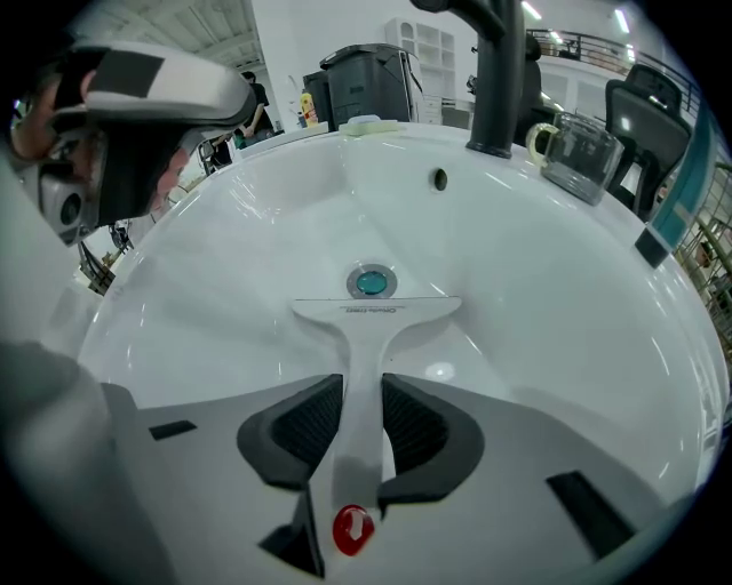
Q: Is it the case that the point at (439, 361) is closer to the camera than the point at (467, 233)?
A: nope
Q: Is it the case that the point at (450, 232) is closer to the camera than the point at (502, 257)?
A: nope
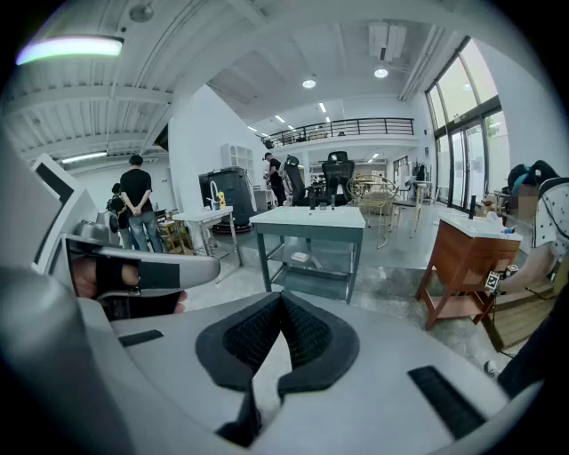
Q: Is it the case that the point at (220, 202) is closer to the camera than the point at (279, 268)?
A: nope
Q: Is it the case that the point at (228, 139) is closer to the camera than the point at (370, 123)?
A: yep
